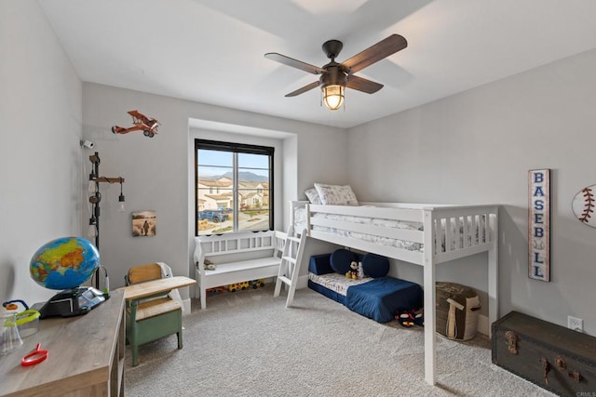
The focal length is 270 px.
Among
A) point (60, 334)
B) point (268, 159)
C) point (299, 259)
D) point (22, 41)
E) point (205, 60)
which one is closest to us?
point (60, 334)

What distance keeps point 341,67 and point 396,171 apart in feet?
7.47

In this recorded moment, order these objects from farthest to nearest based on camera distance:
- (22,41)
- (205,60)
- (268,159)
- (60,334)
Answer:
(268,159) → (205,60) → (22,41) → (60,334)

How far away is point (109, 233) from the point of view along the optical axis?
2.84 meters

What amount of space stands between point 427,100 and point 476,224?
1605 millimetres

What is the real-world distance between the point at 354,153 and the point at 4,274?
4.11 metres

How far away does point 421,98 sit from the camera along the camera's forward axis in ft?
10.4

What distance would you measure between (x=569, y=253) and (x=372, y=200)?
2.23m

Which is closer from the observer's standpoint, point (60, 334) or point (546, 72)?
point (60, 334)

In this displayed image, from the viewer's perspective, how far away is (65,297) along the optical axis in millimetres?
1274

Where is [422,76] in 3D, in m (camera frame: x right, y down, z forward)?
(1.20, -1.18, 2.60)

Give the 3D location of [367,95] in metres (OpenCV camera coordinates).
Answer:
(0.79, -1.18, 3.08)

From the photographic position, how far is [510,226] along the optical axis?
2.62m

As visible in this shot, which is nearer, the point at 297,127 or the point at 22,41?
the point at 22,41

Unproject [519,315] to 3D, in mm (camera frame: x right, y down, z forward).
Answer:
(2011, 1067, 2451)

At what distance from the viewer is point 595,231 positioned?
2.14 m

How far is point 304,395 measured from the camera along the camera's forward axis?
1898 mm

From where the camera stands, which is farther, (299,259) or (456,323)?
(299,259)

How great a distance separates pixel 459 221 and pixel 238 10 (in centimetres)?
236

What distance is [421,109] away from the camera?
341 centimetres

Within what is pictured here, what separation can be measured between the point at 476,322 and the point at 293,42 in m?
3.07

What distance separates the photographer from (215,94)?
3.06 metres

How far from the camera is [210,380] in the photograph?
6.74 feet
